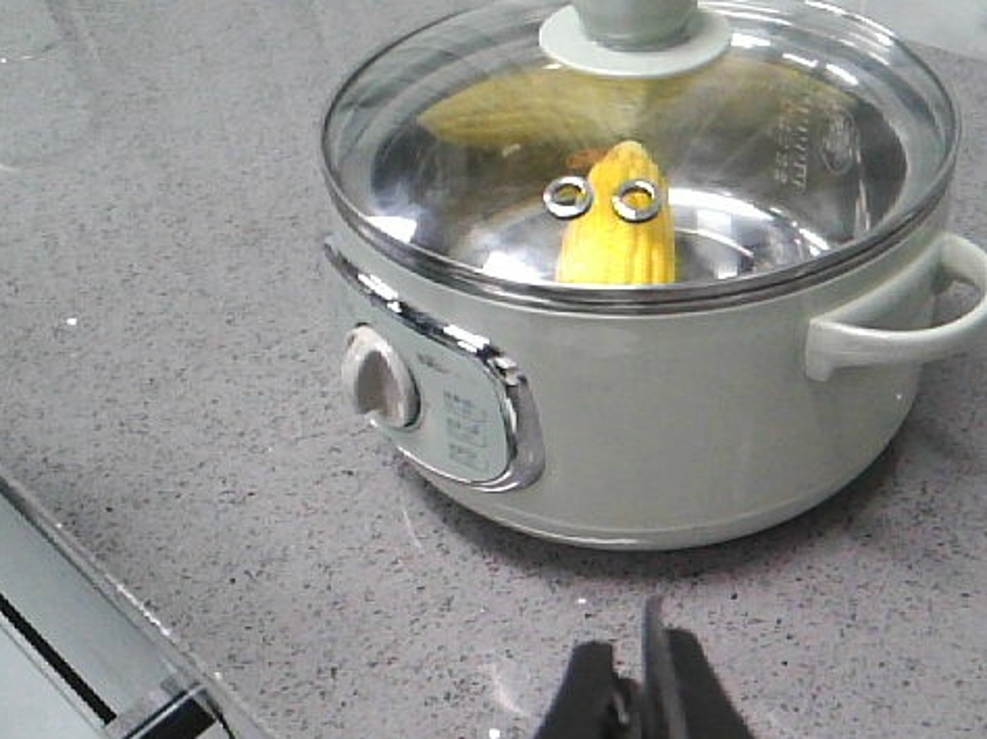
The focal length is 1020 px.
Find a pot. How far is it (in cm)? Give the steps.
Location: (640, 409)
Endpoints: (345, 335), (949, 169)
Span in the image = √((949 - 345)² + (335 - 169)²) = 626 px
Actual span ≈ 22.1 cm
Depth = focal length · actual span / span in the image = 1020 · 22.1 / 626 = 36.0 cm
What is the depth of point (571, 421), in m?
0.340
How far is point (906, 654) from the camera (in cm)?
37.9
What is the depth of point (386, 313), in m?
0.350
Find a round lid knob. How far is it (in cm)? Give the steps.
Location: (636, 5)
Endpoints: (573, 6), (696, 6)
Span in the image = 696 - 573 = 123 px
Actual span ≈ 4.3 cm
Depth = focal length · actual span / span in the image = 1020 · 4.3 / 123 = 35.7 cm
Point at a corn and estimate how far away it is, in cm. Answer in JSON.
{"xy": [609, 248], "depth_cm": 34.1}
